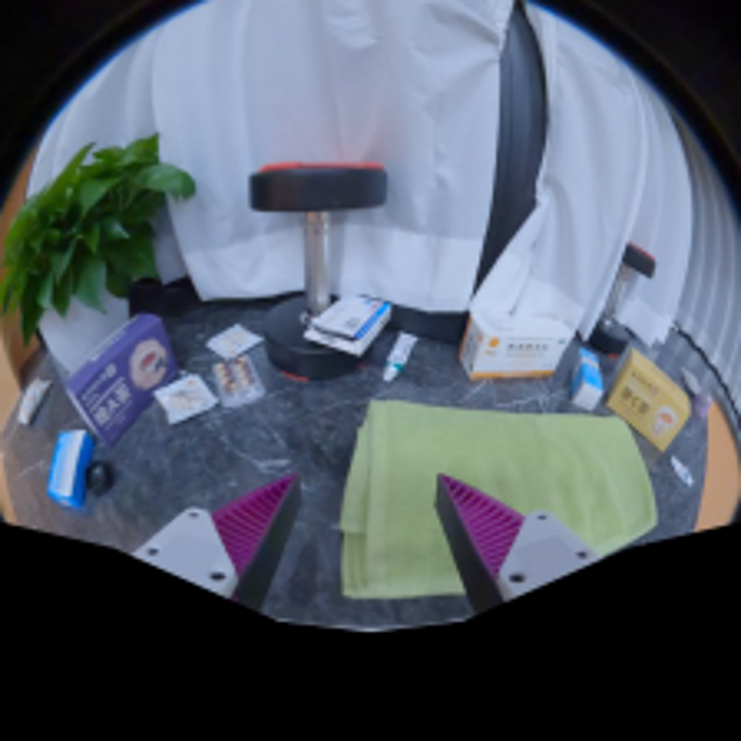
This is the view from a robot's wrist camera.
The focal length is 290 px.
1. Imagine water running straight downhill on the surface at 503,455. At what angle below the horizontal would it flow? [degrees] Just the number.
0
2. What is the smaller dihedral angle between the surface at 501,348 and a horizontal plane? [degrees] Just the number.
87
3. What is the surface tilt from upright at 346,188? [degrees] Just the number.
4
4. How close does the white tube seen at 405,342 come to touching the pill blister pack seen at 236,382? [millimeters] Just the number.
161
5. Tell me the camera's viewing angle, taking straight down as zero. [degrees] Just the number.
50
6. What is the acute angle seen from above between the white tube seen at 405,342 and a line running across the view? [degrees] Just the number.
73
